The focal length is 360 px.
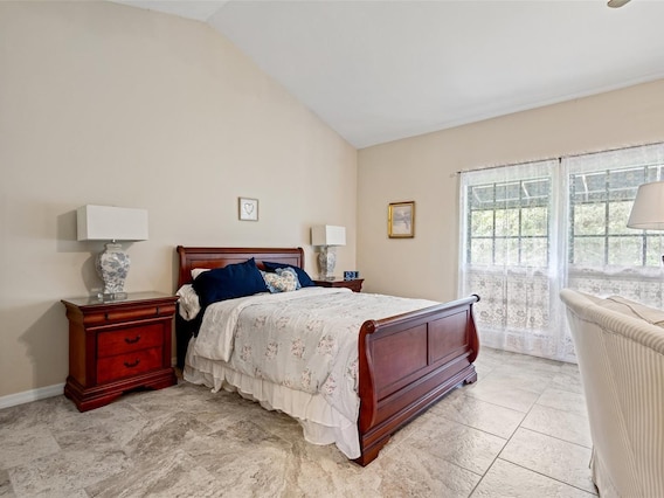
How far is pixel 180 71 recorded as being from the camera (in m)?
3.50

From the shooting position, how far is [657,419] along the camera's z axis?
1.01 meters

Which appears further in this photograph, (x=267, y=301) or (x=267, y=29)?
(x=267, y=29)

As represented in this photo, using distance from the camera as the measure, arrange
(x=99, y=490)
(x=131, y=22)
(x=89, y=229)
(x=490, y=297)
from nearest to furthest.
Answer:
(x=99, y=490) → (x=89, y=229) → (x=131, y=22) → (x=490, y=297)

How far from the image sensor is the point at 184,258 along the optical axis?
11.4ft

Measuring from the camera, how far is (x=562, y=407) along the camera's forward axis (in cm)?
267

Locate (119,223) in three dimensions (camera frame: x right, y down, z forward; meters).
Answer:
(-1.67, -0.20, 2.78)

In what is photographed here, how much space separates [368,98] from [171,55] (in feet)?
7.19

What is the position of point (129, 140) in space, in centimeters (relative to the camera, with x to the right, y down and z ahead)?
(-182, -97, 317)

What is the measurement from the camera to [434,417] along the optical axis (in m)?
2.47

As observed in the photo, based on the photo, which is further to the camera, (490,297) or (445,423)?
(490,297)

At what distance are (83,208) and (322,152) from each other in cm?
310

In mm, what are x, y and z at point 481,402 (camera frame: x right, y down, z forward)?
(1140, 1177, 2740)

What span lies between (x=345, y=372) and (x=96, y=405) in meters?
1.91

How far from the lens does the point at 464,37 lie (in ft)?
10.4

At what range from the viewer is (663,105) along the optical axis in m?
3.24

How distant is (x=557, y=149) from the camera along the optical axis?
3.78 metres

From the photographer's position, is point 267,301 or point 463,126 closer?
point 267,301

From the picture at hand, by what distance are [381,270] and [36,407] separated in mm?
4035

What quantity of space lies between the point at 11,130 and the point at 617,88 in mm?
5200

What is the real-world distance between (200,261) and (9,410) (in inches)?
70.4

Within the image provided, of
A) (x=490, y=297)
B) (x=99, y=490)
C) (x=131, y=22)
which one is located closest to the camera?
(x=99, y=490)

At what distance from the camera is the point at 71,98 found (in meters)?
2.85
